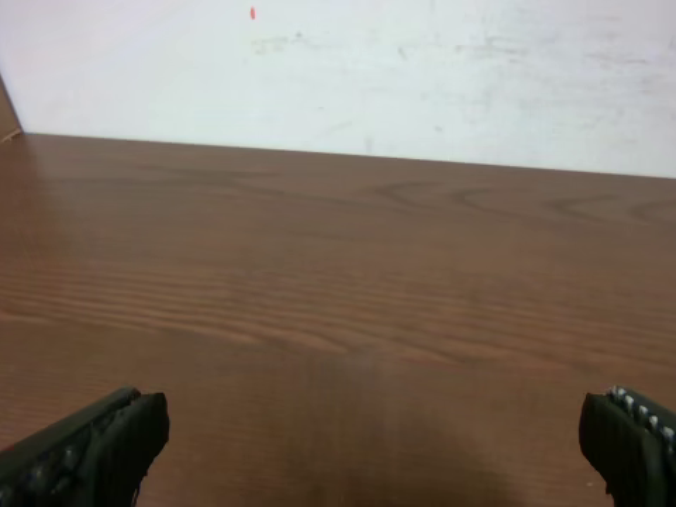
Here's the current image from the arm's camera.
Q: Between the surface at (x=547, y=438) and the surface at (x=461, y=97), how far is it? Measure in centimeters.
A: 42
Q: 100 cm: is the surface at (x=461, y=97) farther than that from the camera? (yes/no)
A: no
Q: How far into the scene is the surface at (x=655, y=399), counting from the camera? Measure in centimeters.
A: 28
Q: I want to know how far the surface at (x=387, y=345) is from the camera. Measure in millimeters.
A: 331
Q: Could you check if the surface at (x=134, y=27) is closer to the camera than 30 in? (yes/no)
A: yes
